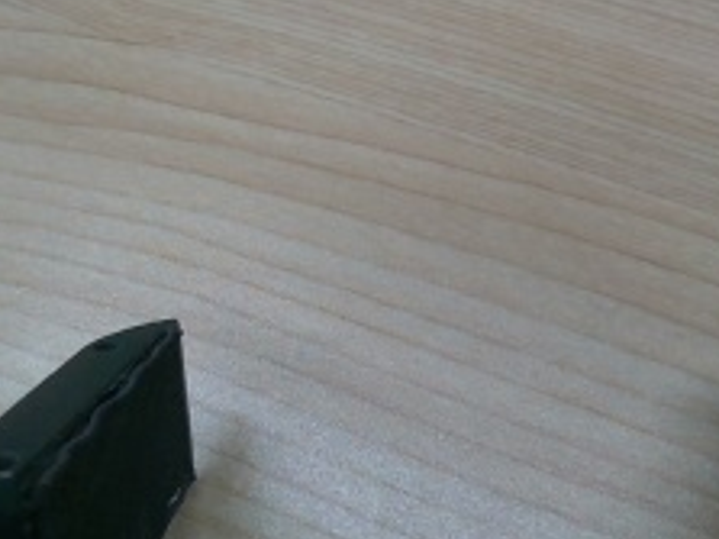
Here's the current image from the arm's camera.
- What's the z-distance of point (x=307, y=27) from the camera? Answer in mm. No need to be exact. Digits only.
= 151
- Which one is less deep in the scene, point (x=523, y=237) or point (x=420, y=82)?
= point (x=523, y=237)
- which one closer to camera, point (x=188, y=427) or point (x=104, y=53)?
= point (x=188, y=427)
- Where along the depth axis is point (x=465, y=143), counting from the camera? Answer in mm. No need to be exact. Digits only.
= 131
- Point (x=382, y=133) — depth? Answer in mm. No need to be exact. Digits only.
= 134
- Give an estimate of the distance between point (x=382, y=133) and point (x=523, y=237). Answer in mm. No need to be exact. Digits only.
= 35
